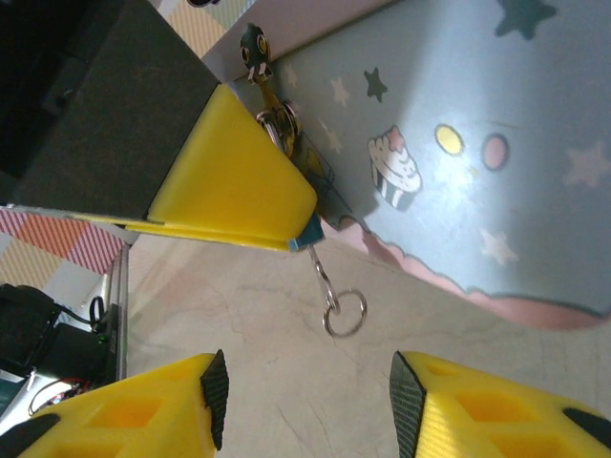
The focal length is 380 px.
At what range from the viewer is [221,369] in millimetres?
89

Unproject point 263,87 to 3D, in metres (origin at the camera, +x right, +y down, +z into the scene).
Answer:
(-0.011, -0.042, 0.111)

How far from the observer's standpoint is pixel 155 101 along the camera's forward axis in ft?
0.279

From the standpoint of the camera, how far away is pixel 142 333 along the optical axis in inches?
16.74

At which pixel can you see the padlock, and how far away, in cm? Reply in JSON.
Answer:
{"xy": [307, 236], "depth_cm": 10.4}

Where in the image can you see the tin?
(458,143)

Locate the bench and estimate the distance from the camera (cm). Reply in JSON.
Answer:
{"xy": [221, 305], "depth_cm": 32.3}

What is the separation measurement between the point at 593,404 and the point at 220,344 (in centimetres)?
23.7

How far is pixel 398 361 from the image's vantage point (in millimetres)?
85

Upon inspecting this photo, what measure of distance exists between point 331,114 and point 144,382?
2.87 inches

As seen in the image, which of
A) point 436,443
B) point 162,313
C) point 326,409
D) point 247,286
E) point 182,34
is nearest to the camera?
point 436,443

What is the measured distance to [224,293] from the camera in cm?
33.0

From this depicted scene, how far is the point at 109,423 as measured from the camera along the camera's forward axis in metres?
0.066

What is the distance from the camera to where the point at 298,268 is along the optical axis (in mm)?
268

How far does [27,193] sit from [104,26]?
0.140 feet

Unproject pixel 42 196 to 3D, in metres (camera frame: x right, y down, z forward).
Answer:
(-0.058, -0.008, 0.084)

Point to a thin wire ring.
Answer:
(344,313)

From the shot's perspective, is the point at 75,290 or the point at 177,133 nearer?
the point at 177,133

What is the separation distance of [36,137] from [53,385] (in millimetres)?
492

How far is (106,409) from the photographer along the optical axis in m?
0.067

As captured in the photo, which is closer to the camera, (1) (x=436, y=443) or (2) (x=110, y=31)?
(1) (x=436, y=443)
